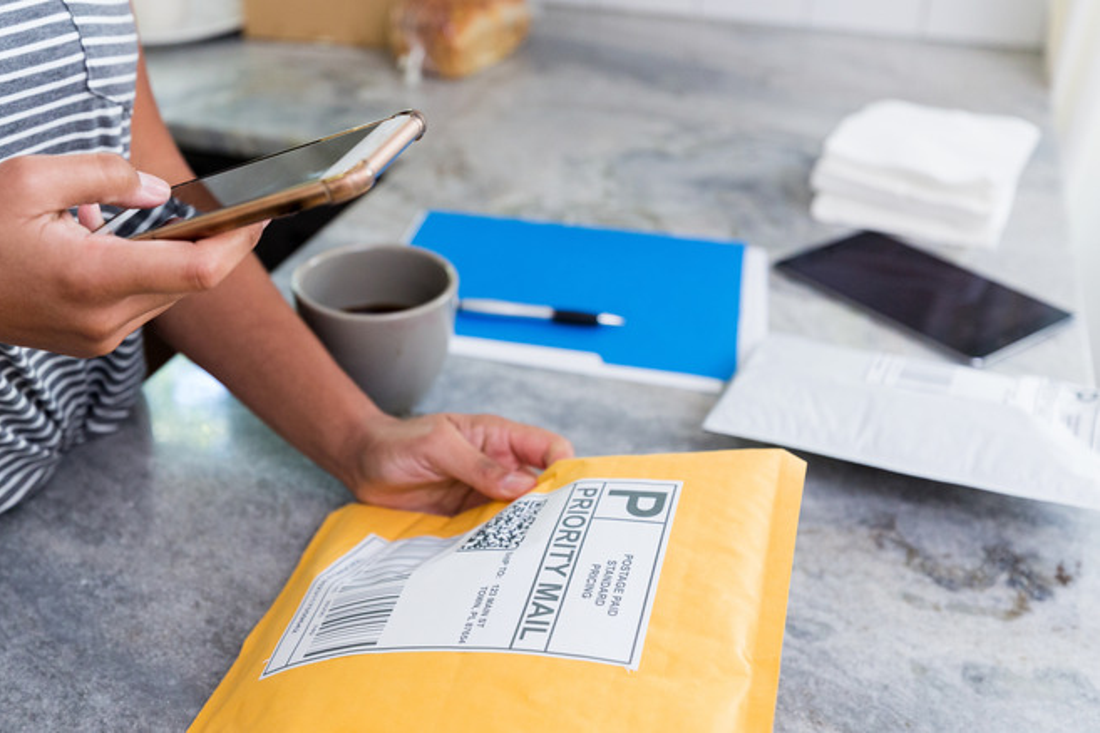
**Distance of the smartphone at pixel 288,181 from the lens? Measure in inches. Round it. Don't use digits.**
twenty-four inches

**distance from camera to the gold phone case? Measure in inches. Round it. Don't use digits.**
twenty-four inches

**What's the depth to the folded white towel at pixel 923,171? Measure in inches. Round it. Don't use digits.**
forty-one inches

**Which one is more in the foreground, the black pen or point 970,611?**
point 970,611

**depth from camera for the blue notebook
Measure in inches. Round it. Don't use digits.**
thirty-nine inches

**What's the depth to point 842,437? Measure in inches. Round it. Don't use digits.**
thirty-one inches

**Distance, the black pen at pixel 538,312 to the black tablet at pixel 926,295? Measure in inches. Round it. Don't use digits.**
eleven inches

